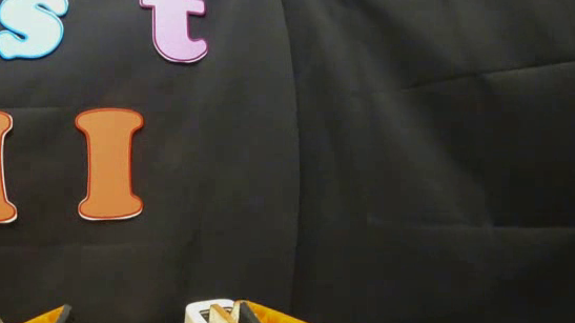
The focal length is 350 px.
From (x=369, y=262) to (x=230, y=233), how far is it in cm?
40.9

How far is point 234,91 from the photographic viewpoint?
937 mm

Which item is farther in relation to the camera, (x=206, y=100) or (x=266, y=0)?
(x=266, y=0)

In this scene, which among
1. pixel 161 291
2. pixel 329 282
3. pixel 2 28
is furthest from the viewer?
pixel 329 282

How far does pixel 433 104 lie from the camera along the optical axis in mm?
771

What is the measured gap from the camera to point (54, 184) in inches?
25.83

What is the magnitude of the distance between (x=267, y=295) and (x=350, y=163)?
53.3cm

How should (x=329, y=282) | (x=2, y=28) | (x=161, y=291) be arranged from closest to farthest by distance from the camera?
1. (x=2, y=28)
2. (x=161, y=291)
3. (x=329, y=282)

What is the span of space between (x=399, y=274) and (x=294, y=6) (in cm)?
97.6

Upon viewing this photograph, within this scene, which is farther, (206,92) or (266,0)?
(266,0)

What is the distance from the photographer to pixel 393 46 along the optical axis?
83.9 cm

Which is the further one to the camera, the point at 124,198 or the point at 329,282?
the point at 329,282

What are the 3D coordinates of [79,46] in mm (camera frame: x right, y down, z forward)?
(-494, -338, 678)

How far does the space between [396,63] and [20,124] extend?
3.173 ft

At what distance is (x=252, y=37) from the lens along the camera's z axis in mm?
979

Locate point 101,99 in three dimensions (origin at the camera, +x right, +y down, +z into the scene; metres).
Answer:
(-0.446, -0.178, 0.719)

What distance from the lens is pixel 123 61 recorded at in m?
0.748

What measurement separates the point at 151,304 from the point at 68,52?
2.680 feet

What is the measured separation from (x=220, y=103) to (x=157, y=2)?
0.376 metres

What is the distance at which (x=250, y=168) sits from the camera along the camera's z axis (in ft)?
3.181

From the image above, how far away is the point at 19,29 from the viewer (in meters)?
0.576

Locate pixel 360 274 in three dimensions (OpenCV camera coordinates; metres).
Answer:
(0.223, 0.337, 0.877)

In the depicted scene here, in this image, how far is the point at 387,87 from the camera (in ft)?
2.827
